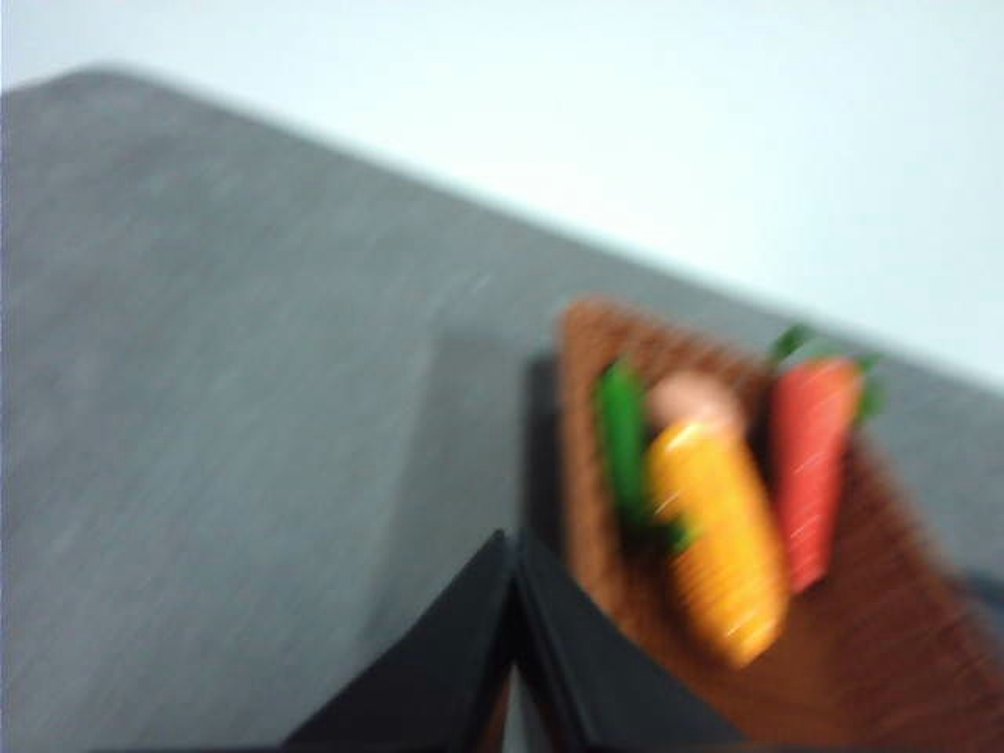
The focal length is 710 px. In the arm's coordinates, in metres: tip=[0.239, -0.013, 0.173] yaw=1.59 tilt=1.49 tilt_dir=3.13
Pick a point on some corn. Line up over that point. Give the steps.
Corn: pixel (709, 494)
Where the gripper would land: below the image
Error right in the image ≈ 0.123 m
Error up in the image ≈ 0.178 m
Image right, in the arm's axes = (cos(yaw), sin(yaw)) = (cos(1.59), sin(1.59)) = (-0.019, 1.000)
Image up, in the arm's axes = (-sin(yaw), cos(yaw)) = (-1.000, -0.019)
Move = error right · image right + error up · image up = 0.123 · (-0.019, 1.000) + 0.178 · (-1.000, -0.019) = (-0.180, 0.120) m
Goal = tip + move = (0.239, -0.013) + (-0.180, 0.120) = (0.059, 0.107) m
Length of the move = √((-0.180)² + 0.120²) = 0.216 m
Lined up to begin with (within 0.02 m)? 0.216 ≥ 0.02, so no
